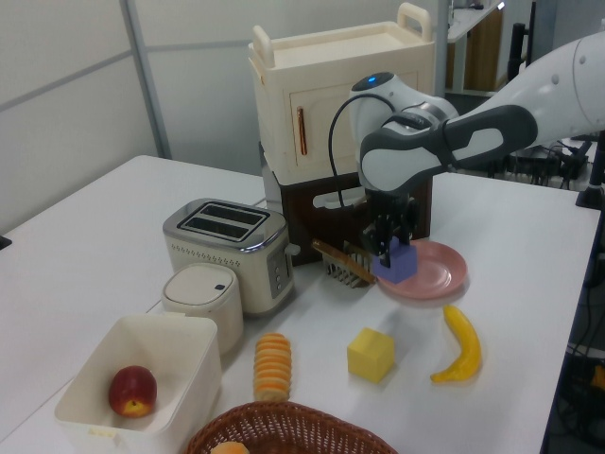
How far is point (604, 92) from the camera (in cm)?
62.3
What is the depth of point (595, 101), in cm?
63.5
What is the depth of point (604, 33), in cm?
63.8
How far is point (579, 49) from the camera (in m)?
0.646
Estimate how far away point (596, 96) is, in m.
0.630
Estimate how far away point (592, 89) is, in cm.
63.0
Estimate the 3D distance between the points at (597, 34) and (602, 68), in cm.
5.4
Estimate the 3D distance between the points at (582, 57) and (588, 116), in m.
0.066
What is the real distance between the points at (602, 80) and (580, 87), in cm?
2.3
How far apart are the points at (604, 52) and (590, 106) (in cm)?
5.8
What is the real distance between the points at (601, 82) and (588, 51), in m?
0.041
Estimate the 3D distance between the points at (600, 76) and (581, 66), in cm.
2.5
